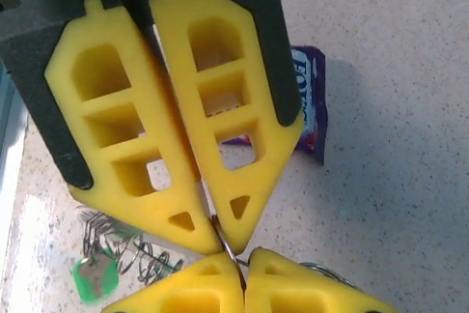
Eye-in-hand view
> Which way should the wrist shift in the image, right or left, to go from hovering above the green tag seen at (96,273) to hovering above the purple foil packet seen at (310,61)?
Right
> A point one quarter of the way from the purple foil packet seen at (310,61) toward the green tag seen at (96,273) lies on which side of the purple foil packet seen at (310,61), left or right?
Left
